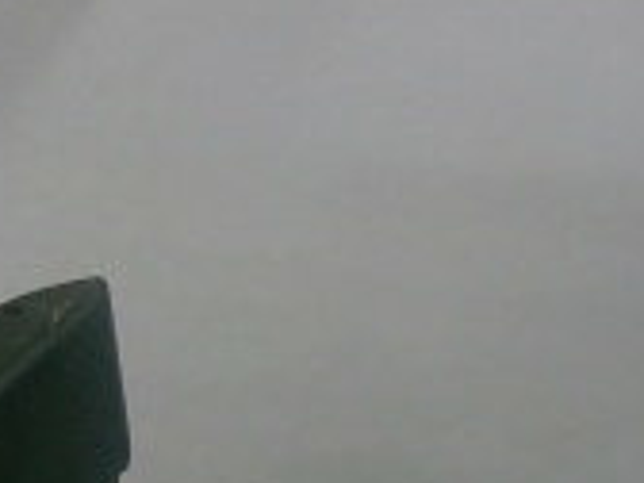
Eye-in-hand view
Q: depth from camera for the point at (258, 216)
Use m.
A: 0.152 m.
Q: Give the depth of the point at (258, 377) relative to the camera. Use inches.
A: It's roughly 5.2 in from the lens.
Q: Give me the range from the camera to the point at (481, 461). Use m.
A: Estimated at 0.115 m.
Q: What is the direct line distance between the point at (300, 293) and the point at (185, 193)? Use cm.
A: Just about 3.4 cm.
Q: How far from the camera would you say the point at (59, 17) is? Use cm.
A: The camera is 20.1 cm from the point at (59, 17).
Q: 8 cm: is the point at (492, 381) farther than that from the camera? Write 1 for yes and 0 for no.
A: 1
